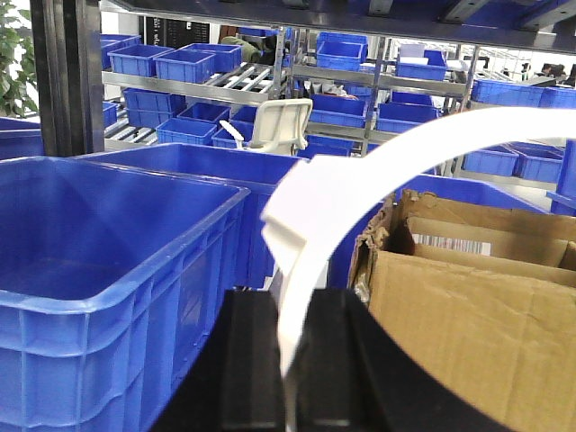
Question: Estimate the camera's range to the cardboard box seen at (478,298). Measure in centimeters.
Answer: 31.1 centimeters

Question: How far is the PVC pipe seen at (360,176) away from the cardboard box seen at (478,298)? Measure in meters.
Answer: 0.253 meters

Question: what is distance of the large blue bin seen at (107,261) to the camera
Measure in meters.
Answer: 0.665 meters

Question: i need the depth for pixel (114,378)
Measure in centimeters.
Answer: 28.3 centimeters

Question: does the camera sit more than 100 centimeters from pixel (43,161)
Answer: No

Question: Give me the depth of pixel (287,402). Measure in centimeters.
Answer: 9.2 centimeters

